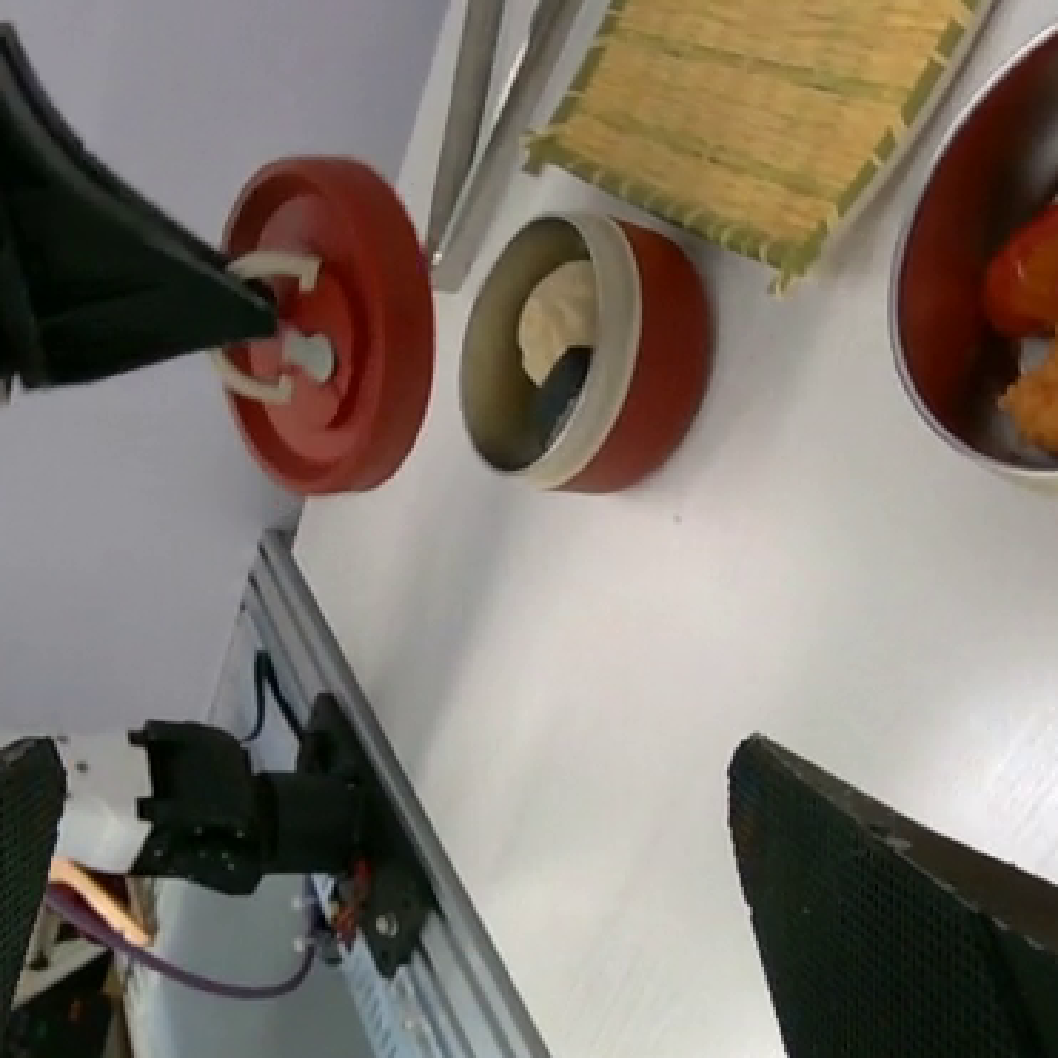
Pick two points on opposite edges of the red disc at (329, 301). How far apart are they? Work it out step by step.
True span ≈ 10.8 cm
Edge pixels: (327, 157), (333, 491)
Apparent span = √((333 − 327)² + (491 − 157)²) = 334 px
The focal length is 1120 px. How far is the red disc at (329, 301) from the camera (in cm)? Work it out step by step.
Distance = focal length × true span / apparent span = 1120 × 10.8 / 334 = 36.2 cm
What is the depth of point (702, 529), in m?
0.442
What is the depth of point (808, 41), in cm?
40.1
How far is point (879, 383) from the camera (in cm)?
36.7
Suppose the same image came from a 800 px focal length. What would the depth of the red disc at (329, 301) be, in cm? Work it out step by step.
Distance = focal length × true span / apparent span = 800 × 10.8 / 334 = 25.9 cm
